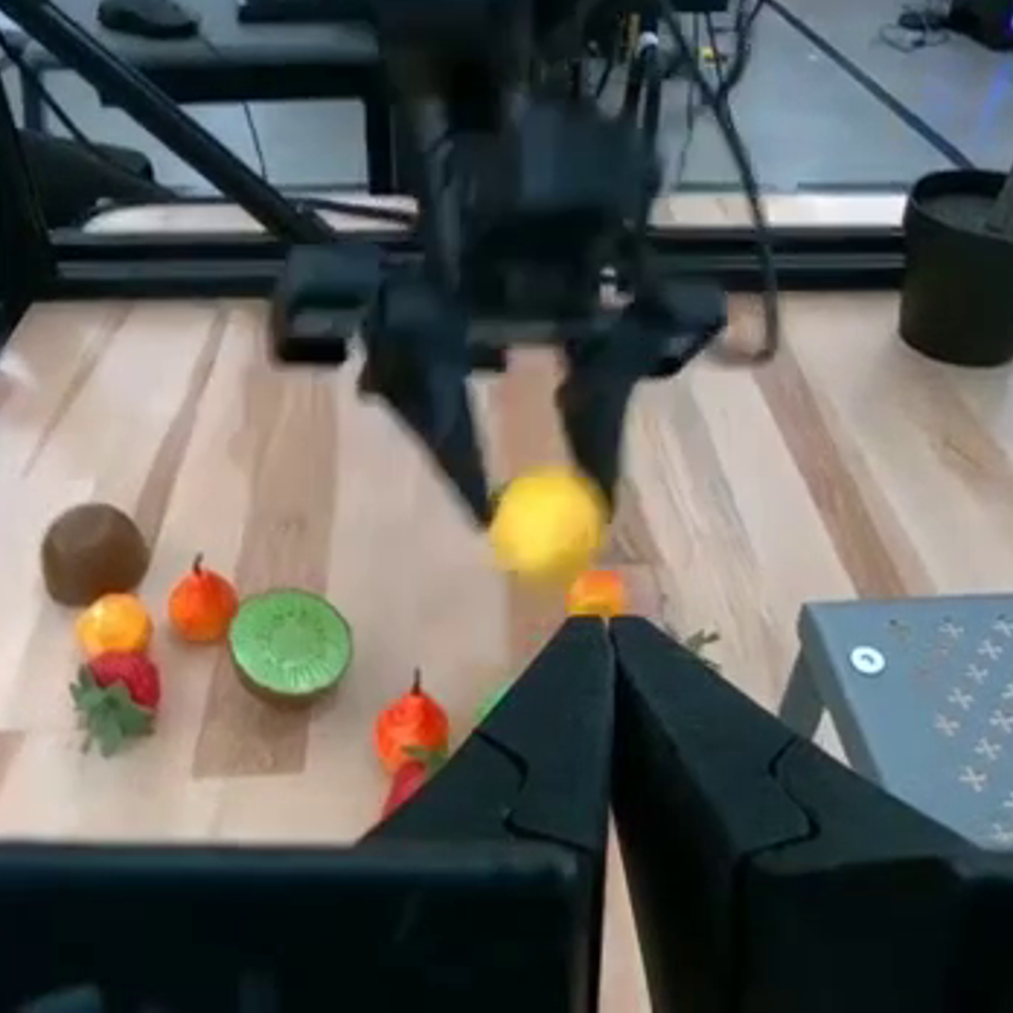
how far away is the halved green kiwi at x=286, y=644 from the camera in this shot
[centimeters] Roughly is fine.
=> 39 cm.
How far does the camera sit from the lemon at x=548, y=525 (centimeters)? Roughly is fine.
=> 33 cm.
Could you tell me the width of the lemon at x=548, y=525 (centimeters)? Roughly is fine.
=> 4 cm.
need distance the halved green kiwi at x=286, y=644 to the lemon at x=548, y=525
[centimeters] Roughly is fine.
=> 14 cm.
